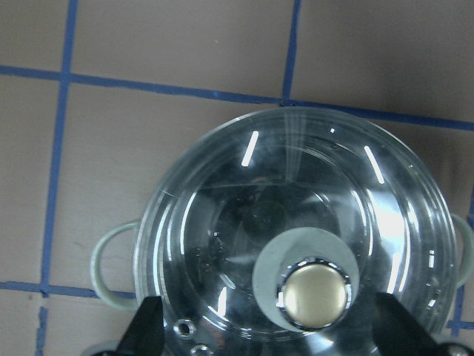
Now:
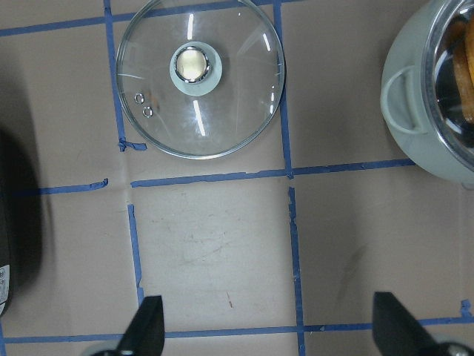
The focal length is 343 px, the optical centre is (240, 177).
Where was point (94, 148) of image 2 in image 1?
out of view
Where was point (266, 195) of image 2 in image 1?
[11, 312]
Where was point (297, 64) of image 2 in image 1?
[75, 159]
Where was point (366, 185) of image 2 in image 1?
hidden
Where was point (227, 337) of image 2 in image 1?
out of view
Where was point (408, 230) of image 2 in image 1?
out of view
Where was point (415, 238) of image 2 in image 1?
out of view
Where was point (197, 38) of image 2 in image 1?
out of view
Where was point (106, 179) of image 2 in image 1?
out of view
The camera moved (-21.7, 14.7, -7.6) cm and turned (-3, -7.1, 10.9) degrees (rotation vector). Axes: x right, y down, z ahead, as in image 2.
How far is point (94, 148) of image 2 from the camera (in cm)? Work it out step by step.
In image 1: out of view, so can't triangulate
Estimated depth: about 50.7 cm
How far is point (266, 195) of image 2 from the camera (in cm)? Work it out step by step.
In image 1: (11, 312)
Lens distortion: small
Without the rotation = (11, 312) rotated by (3, 7.1, -10.9) degrees = (96, 317)
Shift in x = 96 - 266 = -170 px
Pixels from centre = 96 - 240 = -144 px
Depth = (focal length * move right - pixels from centre * move ahead) / shift = (343 * (-21.7) - (-144) * (-7.6)) / (-170) = (-7443.1 - 1094.4) / (-170) = -8537.5 / (-170) = 50.2 cm
